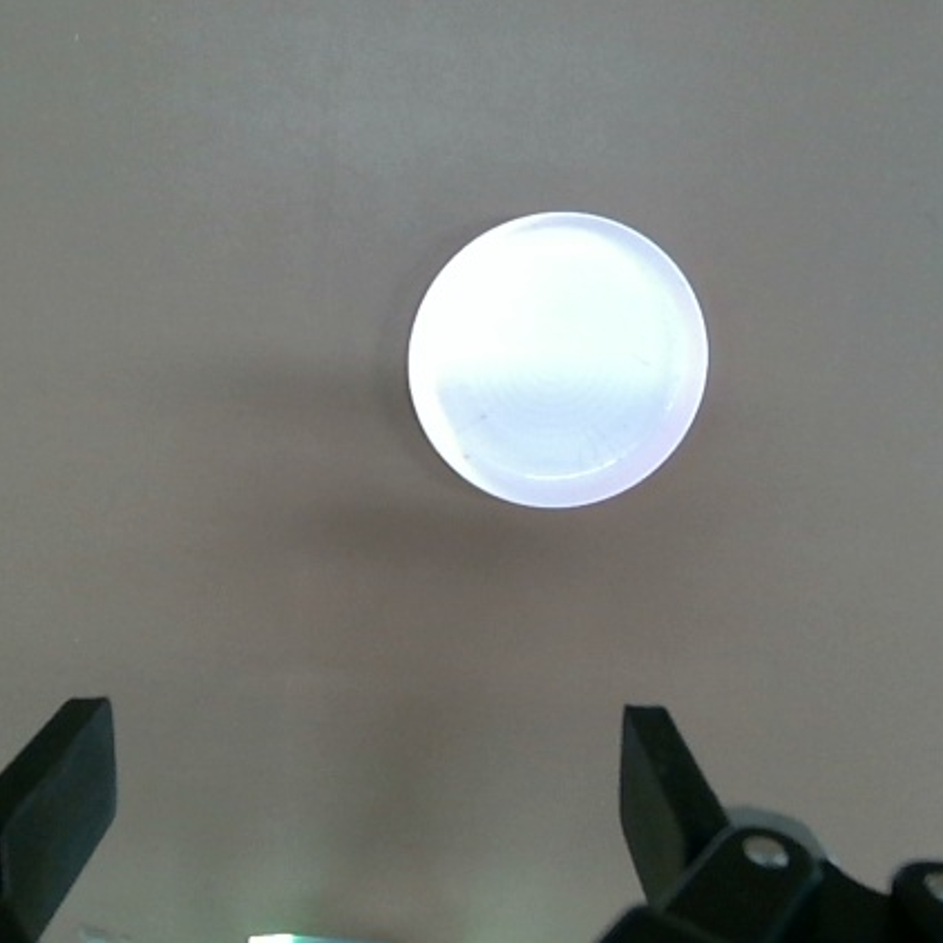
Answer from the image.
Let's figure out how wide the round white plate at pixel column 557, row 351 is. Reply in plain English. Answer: Approximately 184mm.
